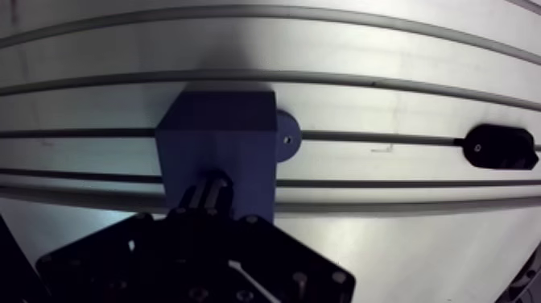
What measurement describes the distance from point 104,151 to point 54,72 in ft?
0.29

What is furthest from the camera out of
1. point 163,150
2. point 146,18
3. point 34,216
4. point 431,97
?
point 34,216

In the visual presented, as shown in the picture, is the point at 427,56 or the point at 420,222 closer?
the point at 427,56

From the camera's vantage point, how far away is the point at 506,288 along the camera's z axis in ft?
1.34

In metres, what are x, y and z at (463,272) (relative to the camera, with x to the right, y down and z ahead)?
(0.279, 0.161, 0.354)

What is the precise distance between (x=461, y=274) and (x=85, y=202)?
493mm

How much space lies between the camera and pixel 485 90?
229 mm

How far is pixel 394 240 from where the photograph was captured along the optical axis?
1.018 feet

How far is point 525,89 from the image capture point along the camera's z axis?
224mm

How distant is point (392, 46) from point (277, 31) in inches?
3.54

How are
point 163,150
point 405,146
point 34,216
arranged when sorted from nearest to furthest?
point 163,150
point 405,146
point 34,216

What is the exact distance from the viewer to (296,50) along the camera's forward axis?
0.22 metres

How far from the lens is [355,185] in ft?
0.94

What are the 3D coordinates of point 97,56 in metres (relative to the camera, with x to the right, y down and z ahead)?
(-0.140, -0.085, 0.215)

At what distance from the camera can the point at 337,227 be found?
0.979ft

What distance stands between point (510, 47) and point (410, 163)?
0.513 ft

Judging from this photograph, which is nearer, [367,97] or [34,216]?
[367,97]

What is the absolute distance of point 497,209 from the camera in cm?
29.4

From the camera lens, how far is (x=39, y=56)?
0.21m

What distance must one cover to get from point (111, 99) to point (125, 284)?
198mm

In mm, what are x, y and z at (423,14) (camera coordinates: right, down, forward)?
(122, -113, 198)

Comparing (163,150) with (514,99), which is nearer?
(163,150)
